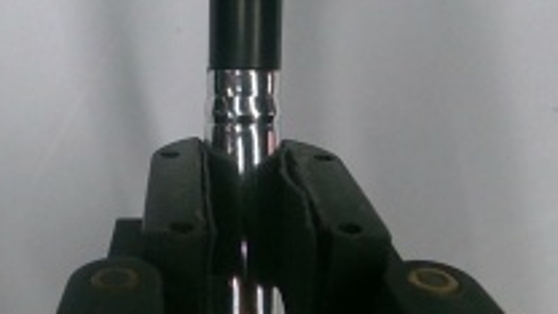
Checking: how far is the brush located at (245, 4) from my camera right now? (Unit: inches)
3.1 in
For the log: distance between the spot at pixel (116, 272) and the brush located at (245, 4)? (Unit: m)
0.039 m
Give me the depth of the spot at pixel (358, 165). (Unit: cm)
15.7 cm
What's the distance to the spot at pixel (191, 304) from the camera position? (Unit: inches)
2.8 in
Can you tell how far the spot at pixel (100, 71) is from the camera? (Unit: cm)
14.0 cm
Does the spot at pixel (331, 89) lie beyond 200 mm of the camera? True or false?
false
